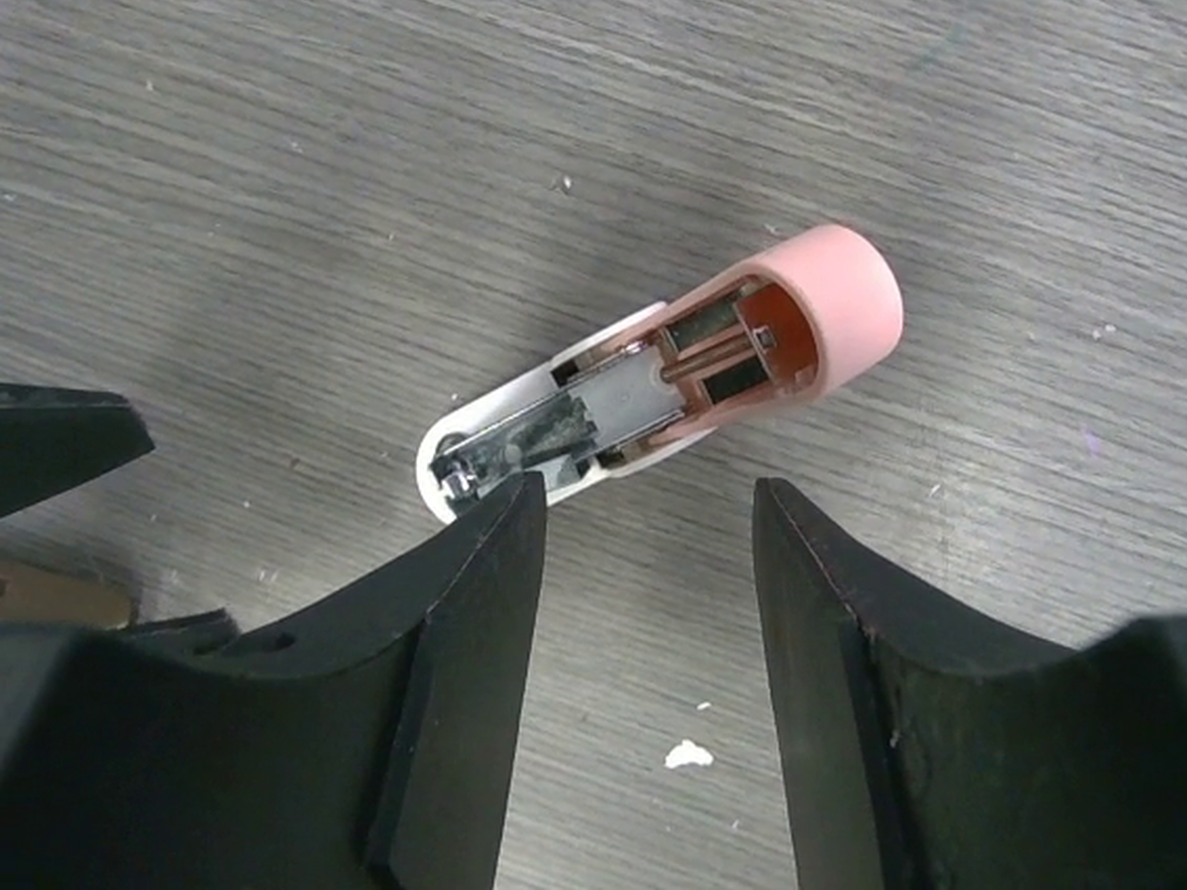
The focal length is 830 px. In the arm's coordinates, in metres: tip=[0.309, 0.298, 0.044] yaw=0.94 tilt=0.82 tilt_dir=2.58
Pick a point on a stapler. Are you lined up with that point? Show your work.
Stapler: pixel (765, 313)
Going straight down, the gripper lands at: (661, 470)
Error right in the image: about 0.020 m
Error up in the image: about 0.032 m
Image right, in the arm's axes = (cos(yaw), sin(yaw)) = (cos(0.94), sin(0.94)) = (0.590, 0.808)
Image up, in the arm's axes = (-sin(yaw), cos(yaw)) = (-0.808, 0.590)
Move = error right * image right + error up * image up = 0.020 * (0.590, 0.808) + 0.032 * (-0.808, 0.590) = (-0.014, 0.035) m
Target = tip + move = (0.309, 0.298) + (-0.014, 0.035) = (0.295, 0.333) m
Length of the move = sqrt((-0.014)^2 + 0.035^2) = 0.038 m
Lined up (within 0.02 m)? 0.038 >= 0.02, so no
